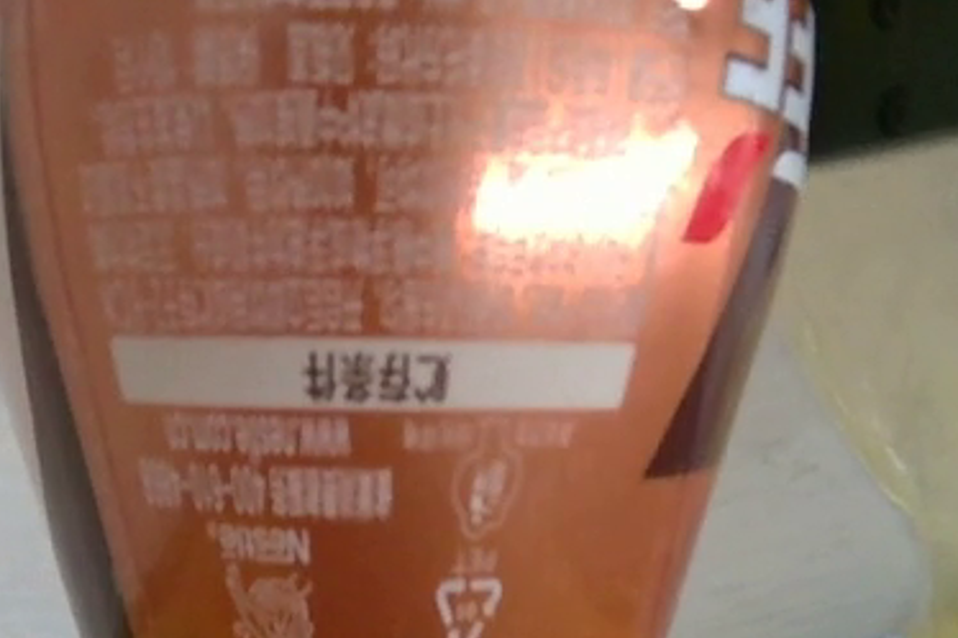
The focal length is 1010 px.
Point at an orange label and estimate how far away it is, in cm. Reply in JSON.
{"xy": [382, 73], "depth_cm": 4.9}
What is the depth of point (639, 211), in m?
0.06
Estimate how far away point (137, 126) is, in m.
0.05
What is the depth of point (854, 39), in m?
0.14
